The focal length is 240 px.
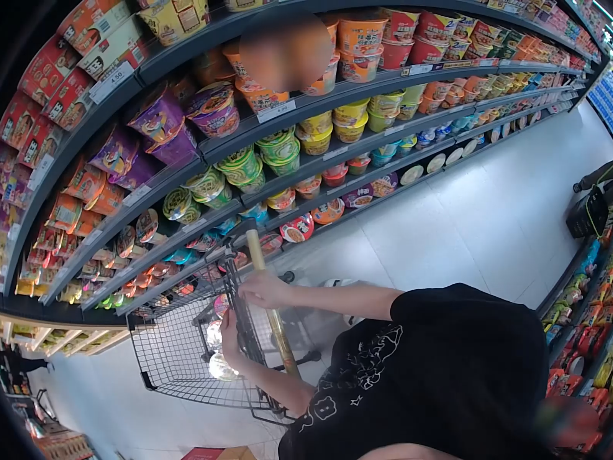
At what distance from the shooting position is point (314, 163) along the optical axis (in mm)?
832

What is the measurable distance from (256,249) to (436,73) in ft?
2.633

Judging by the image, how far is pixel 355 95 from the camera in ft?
2.018

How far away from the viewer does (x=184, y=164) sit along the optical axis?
1.820 ft

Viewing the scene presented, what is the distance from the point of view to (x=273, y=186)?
2.823ft

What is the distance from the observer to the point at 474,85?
0.733m

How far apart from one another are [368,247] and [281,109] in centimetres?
111.6

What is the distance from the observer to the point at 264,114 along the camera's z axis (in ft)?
1.755

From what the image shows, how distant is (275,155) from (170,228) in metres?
0.497

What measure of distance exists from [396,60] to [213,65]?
1.816 ft

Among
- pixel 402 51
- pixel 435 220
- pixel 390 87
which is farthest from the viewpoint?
pixel 435 220

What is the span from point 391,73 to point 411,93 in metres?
0.236

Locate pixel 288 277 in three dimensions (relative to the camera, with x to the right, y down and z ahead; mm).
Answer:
(-107, 270, 1324)

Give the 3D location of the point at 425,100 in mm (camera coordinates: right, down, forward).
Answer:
(497, -560, 802)

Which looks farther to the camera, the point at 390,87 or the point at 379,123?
the point at 379,123

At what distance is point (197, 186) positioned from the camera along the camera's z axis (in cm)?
66.1

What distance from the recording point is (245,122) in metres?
0.563

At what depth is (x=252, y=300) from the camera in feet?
1.464

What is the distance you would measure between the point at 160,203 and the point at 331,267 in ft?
3.387

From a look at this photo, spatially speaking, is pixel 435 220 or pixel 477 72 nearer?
pixel 477 72

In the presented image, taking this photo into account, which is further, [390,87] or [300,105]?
[390,87]

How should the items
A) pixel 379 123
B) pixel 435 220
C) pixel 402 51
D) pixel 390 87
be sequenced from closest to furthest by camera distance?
pixel 402 51, pixel 390 87, pixel 379 123, pixel 435 220

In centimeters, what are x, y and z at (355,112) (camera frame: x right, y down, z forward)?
(15.7, -39.1, 70.2)
